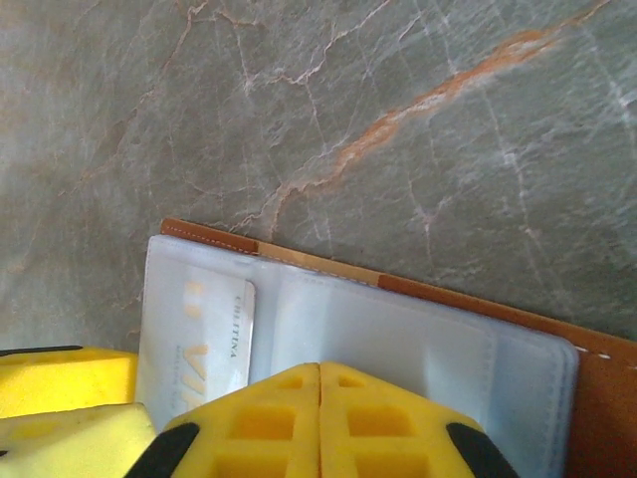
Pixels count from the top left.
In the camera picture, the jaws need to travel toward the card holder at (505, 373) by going up.
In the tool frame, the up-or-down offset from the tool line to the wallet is 0.8 in up.
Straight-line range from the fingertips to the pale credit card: 1.9 in.
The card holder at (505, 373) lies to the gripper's right.
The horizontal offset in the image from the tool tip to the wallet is 0.8 in right.
